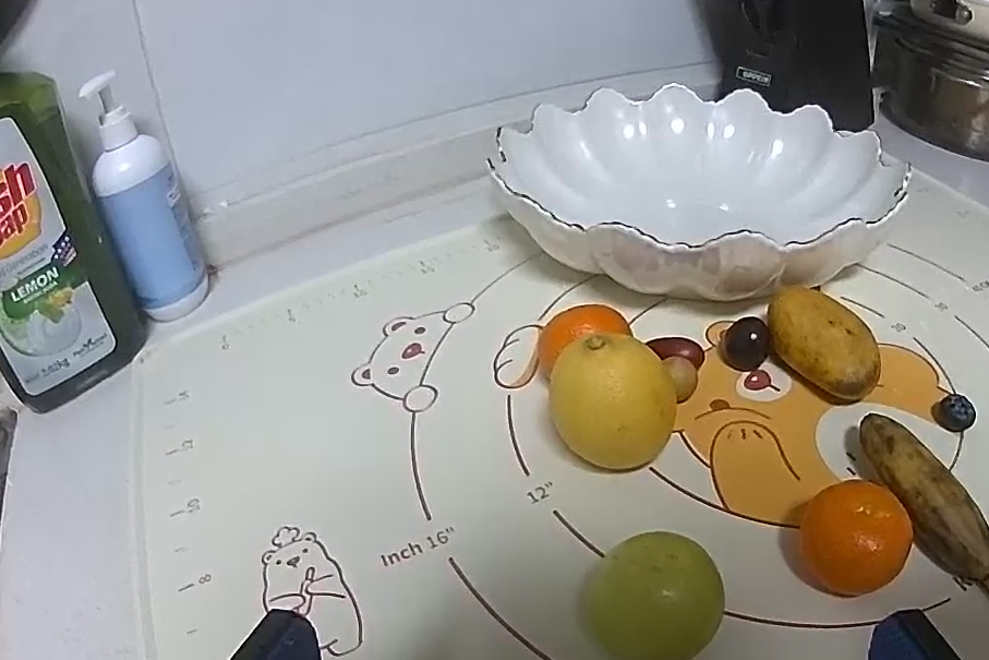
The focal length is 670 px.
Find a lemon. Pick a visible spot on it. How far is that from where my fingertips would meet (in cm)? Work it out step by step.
Where the fingertips would meet: pixel (592, 598), depth ≈ 13.1 cm
Lemon: pixel (611, 400), depth ≈ 26.9 cm
Forward = object depth − fingertip depth = 26.9 − 13.1 = 13.8 cm
Right of the fingertips ≈ 0.7 cm
Down from the fingertips ≈ -4.4 cm
Total distance = √(forward² + right² + down²) = √(13.8² + 0.7² + (-4.4)²) = 14.5 cm
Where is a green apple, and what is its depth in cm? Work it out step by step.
Pixel: (652, 602)
Edge pixels: (604, 651), (705, 550)
Span in pixels = √((705 − 604)² + (651 − 550)²) = 143 px
Physical span ≈ 4.9 cm
Distance from the camera = focal length × physical span ÷ span in pixels = 670 × 4.9 ÷ 143 = 23.0 cm
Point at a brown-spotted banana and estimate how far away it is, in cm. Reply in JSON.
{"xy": [930, 504], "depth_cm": 25.5}
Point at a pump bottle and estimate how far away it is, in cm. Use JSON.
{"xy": [147, 206], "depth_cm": 36.0}
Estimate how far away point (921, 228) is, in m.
0.483
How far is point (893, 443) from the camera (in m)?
0.277
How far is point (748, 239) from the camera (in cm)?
31.7
